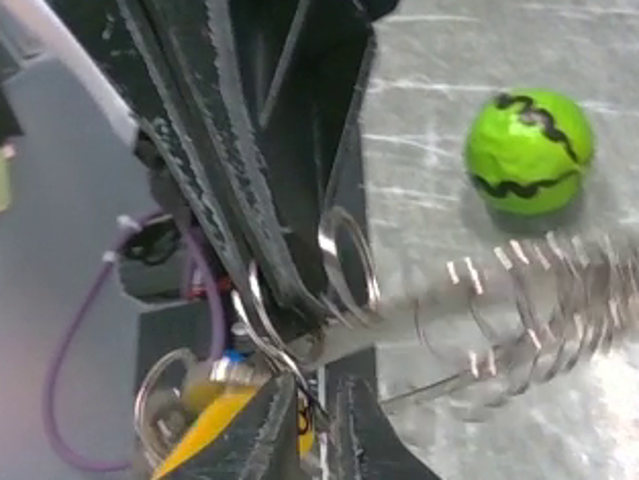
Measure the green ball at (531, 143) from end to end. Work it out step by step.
True span ≈ 7.6 cm
Edges: (509, 211), (548, 93)
Span in the image = sqrt((548 - 509)^2 + (211 - 93)^2) = 124 px
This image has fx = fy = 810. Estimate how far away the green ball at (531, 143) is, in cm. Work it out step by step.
Depth = focal length * true span / span in the image = 810 * 7.6 / 124 = 49.6 cm
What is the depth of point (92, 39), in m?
0.15
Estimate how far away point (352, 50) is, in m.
0.19
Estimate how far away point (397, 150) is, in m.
0.61
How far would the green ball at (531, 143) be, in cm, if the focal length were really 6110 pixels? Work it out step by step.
Depth = focal length * true span / span in the image = 6110 * 7.6 / 124 = 374.5 cm
